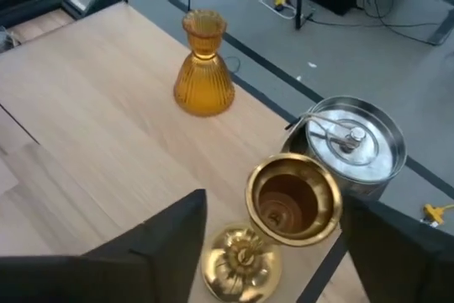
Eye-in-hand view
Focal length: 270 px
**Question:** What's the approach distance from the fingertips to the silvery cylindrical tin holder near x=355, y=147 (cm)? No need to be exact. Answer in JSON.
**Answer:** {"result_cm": 9}

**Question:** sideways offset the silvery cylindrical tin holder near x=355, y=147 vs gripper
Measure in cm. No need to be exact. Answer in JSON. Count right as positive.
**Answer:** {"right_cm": 7}

